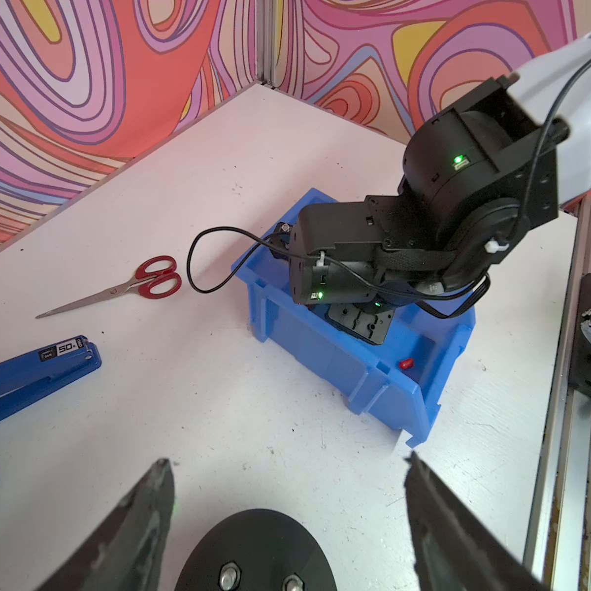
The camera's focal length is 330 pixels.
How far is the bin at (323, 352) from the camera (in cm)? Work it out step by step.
Actual size ≈ 22.3 cm
Edges: (248, 297), (447, 380)
Size in pixels = sqrt((447 - 248)^2 + (380 - 297)^2) = 216 px
Distance = focal length * actual size / size in pixels = 330 * 22.3 / 216 = 34.1 cm
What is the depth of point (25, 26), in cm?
41.6
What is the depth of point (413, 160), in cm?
21.8
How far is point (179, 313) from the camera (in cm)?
43.3
